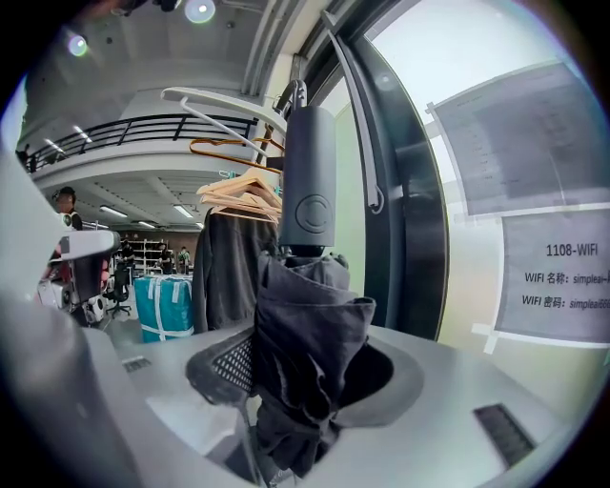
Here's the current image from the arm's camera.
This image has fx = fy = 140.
Find the depth of the point at column 234, row 248. I need it in millimeters. Number only. -> 680
what is the distance from camera to the point at column 379, row 220 minus the distance to the folded umbrella located at column 307, row 335
I need it in millimeters. Number only. -> 243
Which is nearer to us in this shot, the point at column 417, row 230 or the point at column 342, row 156? -> point at column 417, row 230
How far into the scene is the point at column 297, row 213, counting from the camera, in millimeters? Number only. -> 84
